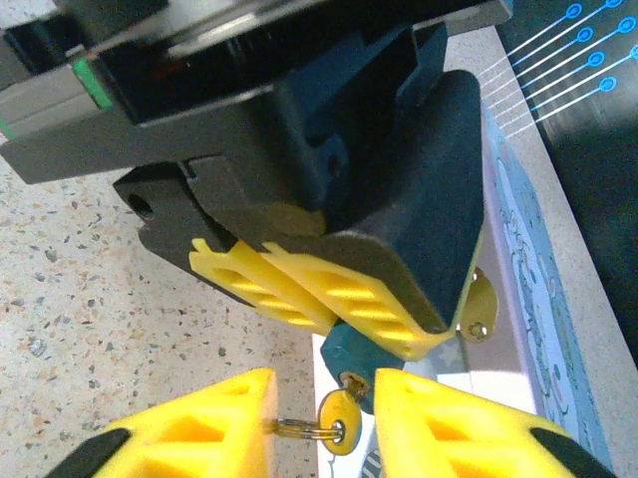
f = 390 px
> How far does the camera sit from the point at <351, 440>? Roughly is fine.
87 mm
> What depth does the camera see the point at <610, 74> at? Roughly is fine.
489 mm
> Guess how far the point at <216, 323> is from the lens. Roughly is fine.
161 mm
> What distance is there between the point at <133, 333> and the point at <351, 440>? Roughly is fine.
92 mm
